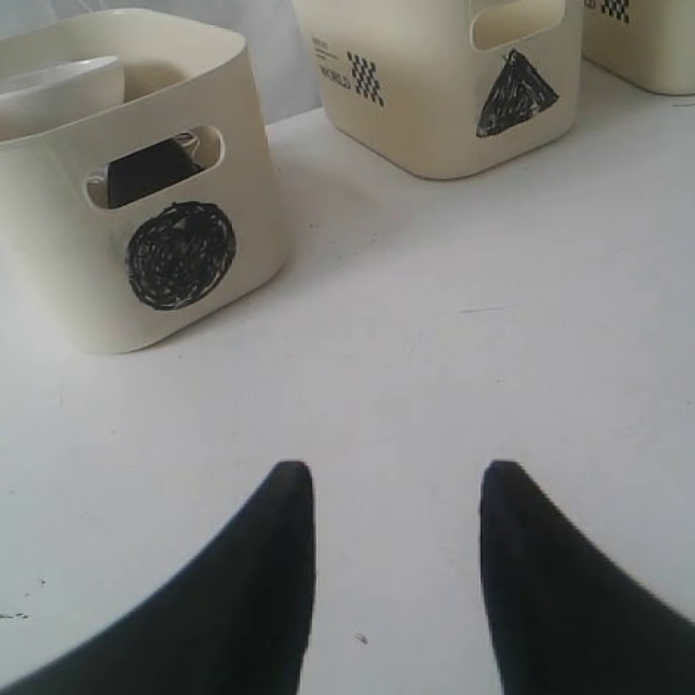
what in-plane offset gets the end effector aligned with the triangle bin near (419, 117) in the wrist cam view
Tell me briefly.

That's 2.2cm right and 2.5cm up.

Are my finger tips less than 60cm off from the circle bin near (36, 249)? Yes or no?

Yes.

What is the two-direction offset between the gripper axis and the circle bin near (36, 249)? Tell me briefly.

It's 18.2cm left and 2.7cm down in the gripper's frame.

